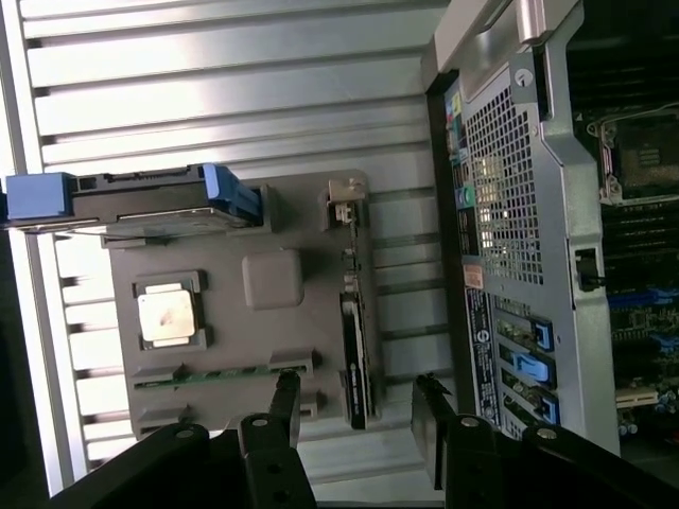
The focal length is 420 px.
camera depth of the point at [495, 468]	0.082 meters
the point at [351, 451] depth value	0.369 meters
the point at [632, 54] or the point at [218, 174] in front	The point at [218, 174]
camera depth of the point at [354, 259]	0.280 meters
